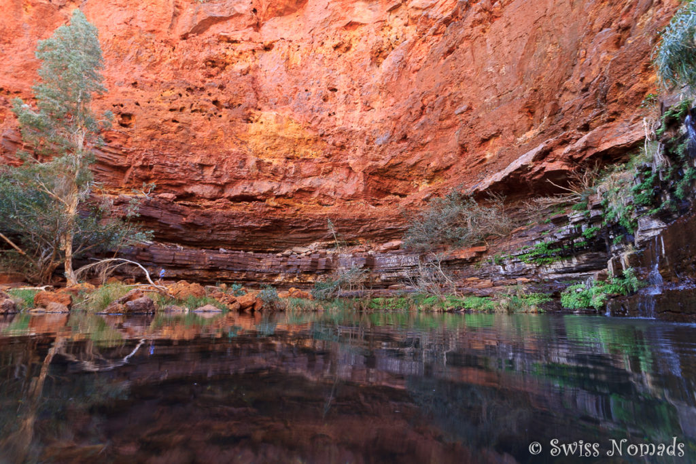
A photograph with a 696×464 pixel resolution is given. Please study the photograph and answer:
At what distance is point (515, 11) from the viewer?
15320 millimetres

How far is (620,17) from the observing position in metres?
11.6

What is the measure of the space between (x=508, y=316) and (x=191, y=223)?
14013 millimetres

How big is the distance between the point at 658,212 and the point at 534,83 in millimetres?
10450

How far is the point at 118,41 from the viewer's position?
2081 cm

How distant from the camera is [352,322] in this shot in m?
4.43

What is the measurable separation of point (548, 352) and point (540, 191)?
482 inches

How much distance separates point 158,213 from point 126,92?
907 centimetres

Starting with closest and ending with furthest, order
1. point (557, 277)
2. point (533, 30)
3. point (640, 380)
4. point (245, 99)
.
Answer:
point (640, 380)
point (557, 277)
point (533, 30)
point (245, 99)

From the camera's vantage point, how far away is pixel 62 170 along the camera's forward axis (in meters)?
10.6

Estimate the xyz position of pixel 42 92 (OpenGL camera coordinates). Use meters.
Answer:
(-10.64, 4.88, -11.02)

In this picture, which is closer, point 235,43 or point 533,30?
point 533,30

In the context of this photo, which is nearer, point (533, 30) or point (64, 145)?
point (64, 145)

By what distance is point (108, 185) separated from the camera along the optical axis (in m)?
15.5

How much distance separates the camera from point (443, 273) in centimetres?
1230

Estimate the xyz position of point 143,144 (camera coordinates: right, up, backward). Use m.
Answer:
(-10.64, 4.57, -16.48)

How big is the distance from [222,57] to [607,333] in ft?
80.2

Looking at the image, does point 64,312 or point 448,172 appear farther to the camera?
point 448,172

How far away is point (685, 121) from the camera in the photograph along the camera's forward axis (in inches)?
196

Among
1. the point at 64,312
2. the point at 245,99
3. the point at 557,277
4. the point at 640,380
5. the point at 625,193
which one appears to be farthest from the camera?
the point at 245,99

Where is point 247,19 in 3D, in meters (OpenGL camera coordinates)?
(-7.08, 14.93, -22.22)

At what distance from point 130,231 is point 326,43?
16.5 meters

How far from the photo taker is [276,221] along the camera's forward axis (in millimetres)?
16344
